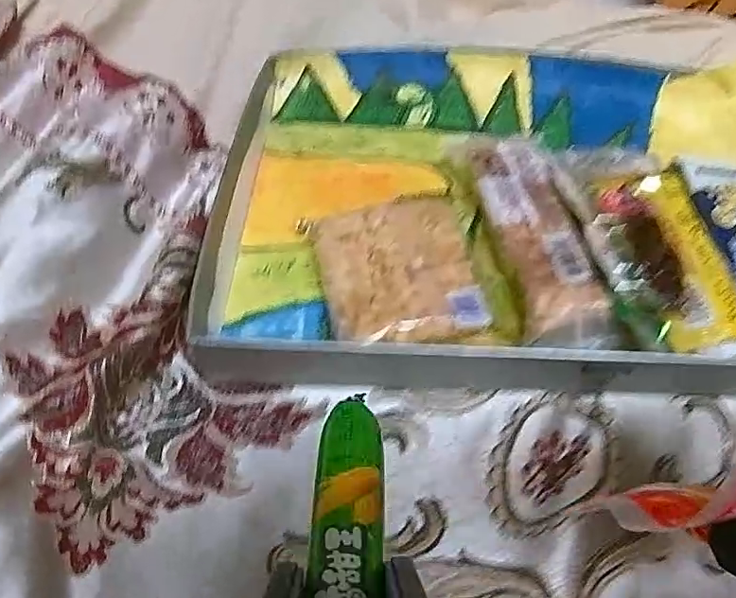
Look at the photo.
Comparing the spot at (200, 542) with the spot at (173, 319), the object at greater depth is the spot at (173, 319).
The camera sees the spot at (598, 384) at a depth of 305 millimetres.
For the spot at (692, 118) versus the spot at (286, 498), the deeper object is the spot at (692, 118).
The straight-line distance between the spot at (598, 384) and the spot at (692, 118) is 245 millimetres.
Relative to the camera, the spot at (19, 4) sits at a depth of 442 millimetres.
